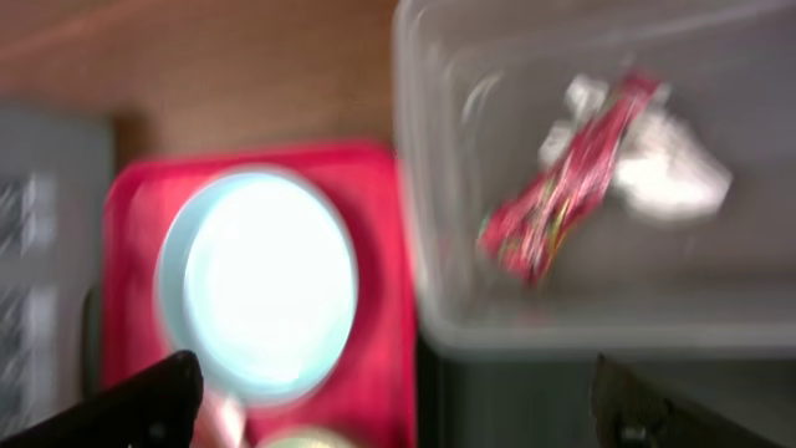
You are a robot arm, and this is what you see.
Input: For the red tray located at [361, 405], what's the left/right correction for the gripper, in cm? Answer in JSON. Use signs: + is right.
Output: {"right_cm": -2.6}
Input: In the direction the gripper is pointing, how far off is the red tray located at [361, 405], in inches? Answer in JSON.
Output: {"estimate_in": 6.0}
